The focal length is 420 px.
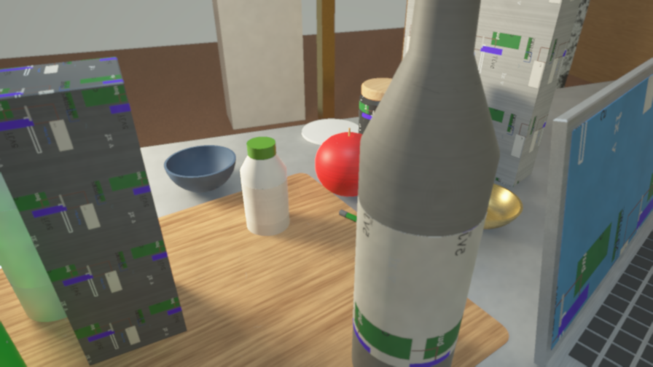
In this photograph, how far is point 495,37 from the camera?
50.0 cm

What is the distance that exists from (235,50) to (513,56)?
1951mm

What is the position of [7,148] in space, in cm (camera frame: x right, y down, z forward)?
(-17.7, -2.0, 23.3)

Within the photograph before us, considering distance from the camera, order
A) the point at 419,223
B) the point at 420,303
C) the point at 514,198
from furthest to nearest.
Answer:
the point at 514,198 > the point at 420,303 > the point at 419,223

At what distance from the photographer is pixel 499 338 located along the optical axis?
346 mm

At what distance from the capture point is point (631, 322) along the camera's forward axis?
345 mm

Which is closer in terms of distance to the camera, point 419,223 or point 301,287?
point 419,223

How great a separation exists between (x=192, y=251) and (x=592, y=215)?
14.39 inches

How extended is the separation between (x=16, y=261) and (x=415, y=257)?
30.8cm

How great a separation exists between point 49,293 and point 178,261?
11.3 cm

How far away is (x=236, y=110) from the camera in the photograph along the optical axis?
7.826 ft

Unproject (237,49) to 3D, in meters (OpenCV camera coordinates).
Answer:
(-0.470, -0.710, 2.228)

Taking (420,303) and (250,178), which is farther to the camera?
(250,178)

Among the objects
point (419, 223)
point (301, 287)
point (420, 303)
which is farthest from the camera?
point (301, 287)

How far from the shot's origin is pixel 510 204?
1.599 ft

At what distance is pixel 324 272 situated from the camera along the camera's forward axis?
414mm

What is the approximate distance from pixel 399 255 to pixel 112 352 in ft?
0.810

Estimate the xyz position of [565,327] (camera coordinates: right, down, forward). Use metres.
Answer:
(0.186, 0.112, 0.326)

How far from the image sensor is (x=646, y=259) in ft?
1.347

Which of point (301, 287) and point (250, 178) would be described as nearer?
point (301, 287)

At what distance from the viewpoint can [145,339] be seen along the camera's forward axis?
0.337m

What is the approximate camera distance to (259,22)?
2199 millimetres

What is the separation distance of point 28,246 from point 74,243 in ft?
0.271
